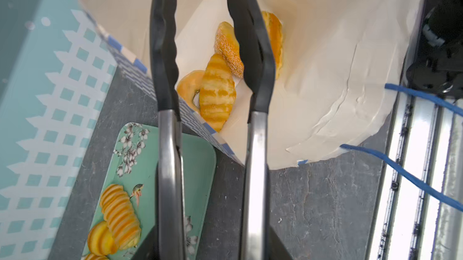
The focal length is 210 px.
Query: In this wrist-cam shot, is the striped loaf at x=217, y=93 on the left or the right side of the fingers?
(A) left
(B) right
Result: B
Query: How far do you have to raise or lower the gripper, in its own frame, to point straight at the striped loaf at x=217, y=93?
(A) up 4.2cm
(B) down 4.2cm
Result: B
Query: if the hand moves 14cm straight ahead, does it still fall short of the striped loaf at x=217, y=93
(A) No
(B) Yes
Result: B
